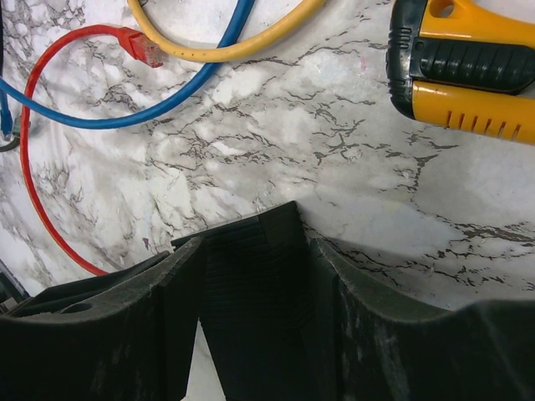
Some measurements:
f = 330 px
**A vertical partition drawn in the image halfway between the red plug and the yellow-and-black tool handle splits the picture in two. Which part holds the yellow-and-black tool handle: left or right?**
right

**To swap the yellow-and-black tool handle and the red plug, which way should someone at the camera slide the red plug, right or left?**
right

